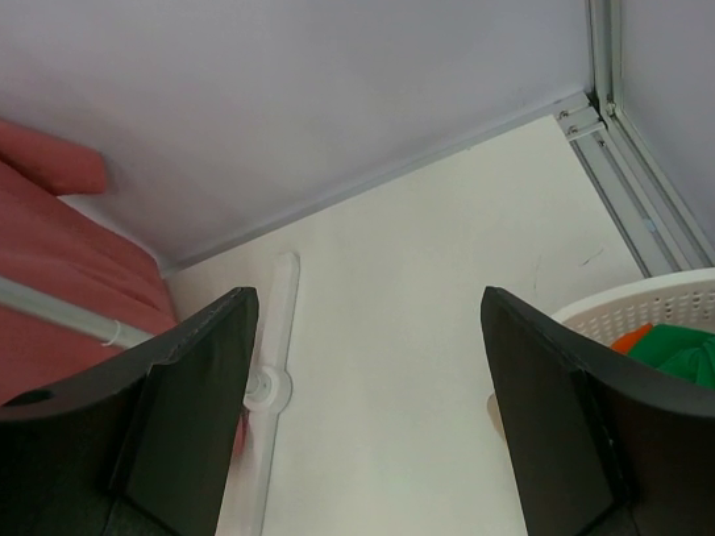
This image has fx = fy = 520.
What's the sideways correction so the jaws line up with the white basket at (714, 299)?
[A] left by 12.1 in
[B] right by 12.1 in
B
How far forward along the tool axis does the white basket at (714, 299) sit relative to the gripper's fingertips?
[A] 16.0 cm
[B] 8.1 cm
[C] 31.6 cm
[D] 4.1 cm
A
